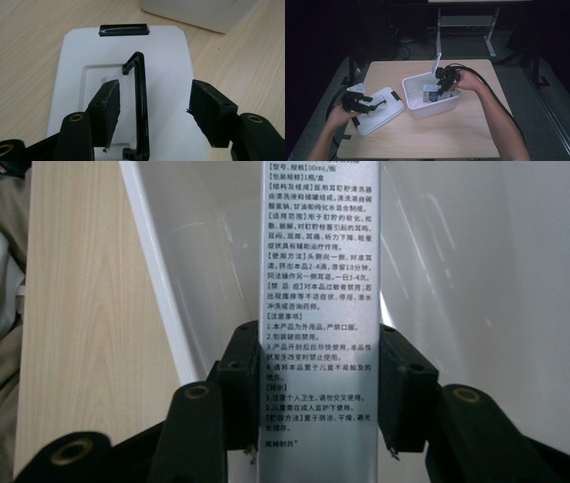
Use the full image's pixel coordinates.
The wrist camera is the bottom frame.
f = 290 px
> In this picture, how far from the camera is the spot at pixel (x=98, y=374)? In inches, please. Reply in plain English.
Measured from the camera, the spot at pixel (x=98, y=374) is 9.7 inches away.
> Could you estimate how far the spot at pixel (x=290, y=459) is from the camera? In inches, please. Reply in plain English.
Looking through the camera, the spot at pixel (x=290, y=459) is about 2.9 inches away.
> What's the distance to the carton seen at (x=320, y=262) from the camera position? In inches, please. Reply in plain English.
The image puts the carton seen at (x=320, y=262) at a depth of 2.9 inches.
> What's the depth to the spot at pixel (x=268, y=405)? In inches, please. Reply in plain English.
Relative to the camera, the spot at pixel (x=268, y=405) sits at a depth of 2.9 inches.
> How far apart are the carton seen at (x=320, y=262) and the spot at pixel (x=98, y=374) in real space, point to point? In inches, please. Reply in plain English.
The segment joining the carton seen at (x=320, y=262) and the spot at pixel (x=98, y=374) has a length of 9.7 inches.
